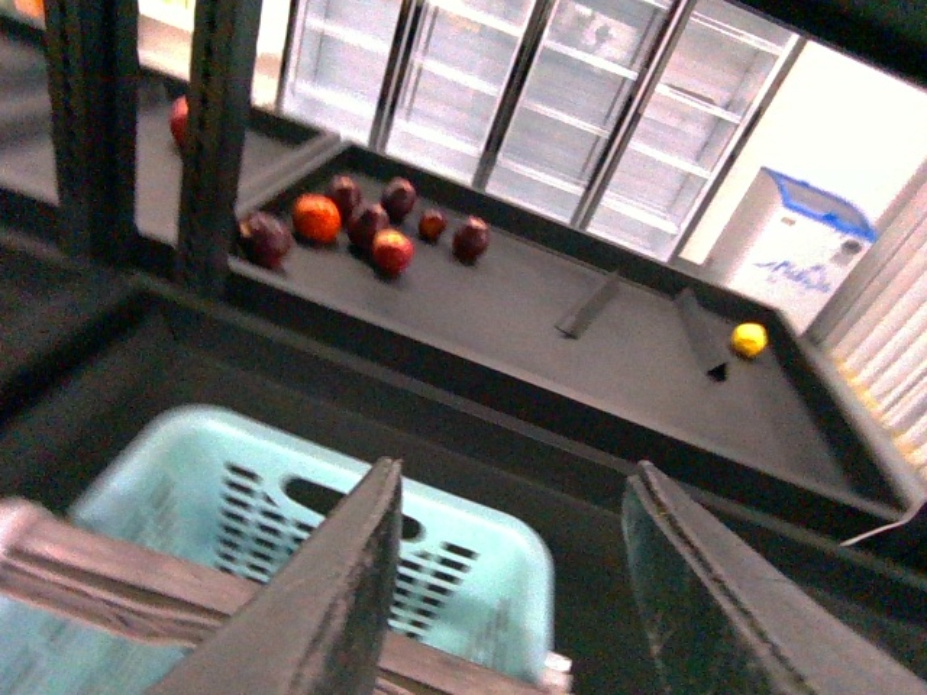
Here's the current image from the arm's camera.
How wide is the red apple located at (394, 249) from the gripper's point of view? Answer in millimeters.
Answer: 81 mm
Which is nearer to the camera, would you say: the yellow lemon located at (748, 339) or the red apple located at (394, 249)?
Answer: the red apple
I'm wondering how far the red apple located at (394, 249) is from the yellow lemon located at (748, 339). Answer in millimeters.
Answer: 815 mm
